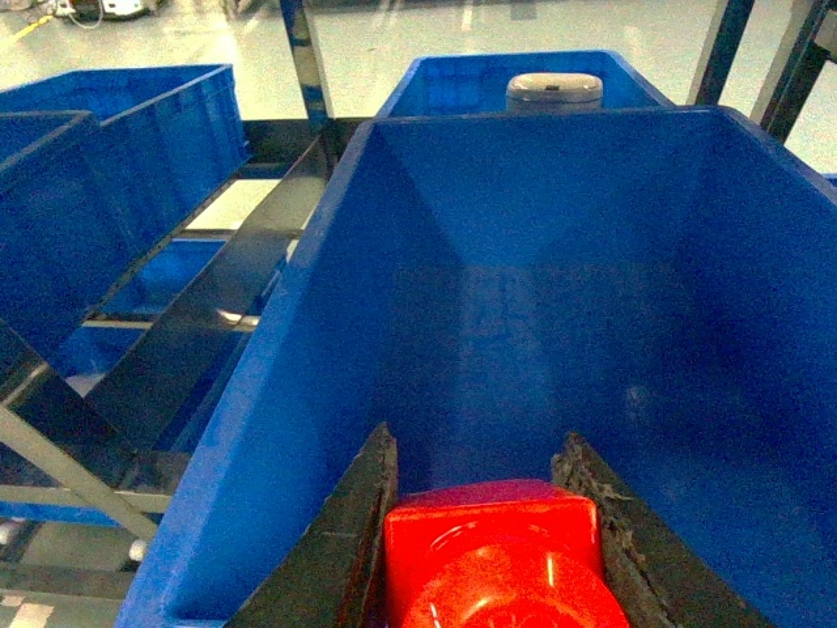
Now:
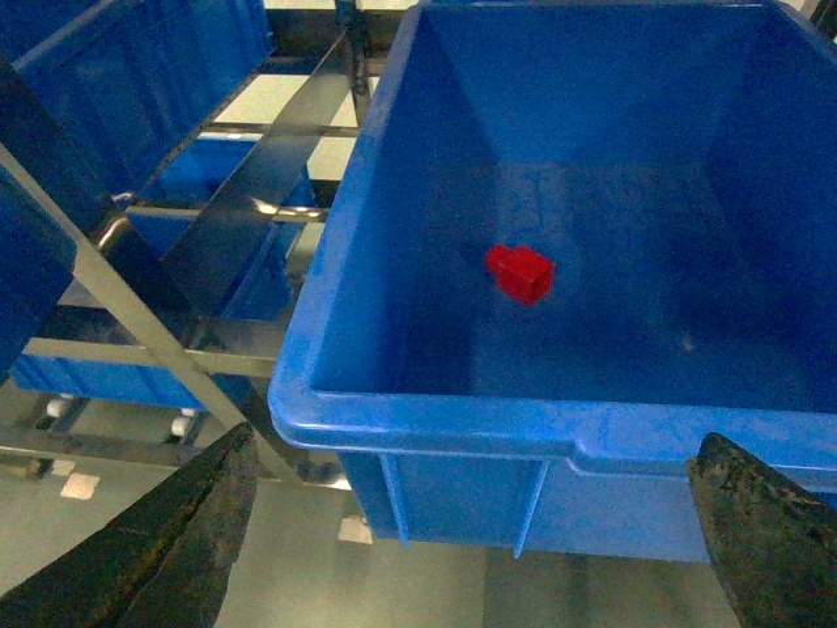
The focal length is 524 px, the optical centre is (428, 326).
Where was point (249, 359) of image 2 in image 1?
hidden
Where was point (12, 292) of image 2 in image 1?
out of view
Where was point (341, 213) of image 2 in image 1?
[251, 364]
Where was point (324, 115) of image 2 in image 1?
[296, 218]
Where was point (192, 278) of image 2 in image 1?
[128, 408]
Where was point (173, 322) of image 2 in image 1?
[100, 463]
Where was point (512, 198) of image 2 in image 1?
[477, 303]
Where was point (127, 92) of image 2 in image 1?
[82, 211]
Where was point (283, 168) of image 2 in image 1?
[245, 277]
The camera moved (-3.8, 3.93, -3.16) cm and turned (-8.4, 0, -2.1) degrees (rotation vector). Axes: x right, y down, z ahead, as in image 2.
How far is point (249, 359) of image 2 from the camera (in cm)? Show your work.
Match in image 1: hidden, so can't triangulate
Estimated depth ≈ 44.7 cm
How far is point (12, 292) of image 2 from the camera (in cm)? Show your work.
Match in image 1: out of view, so can't triangulate
Estimated depth ≈ 43.0 cm
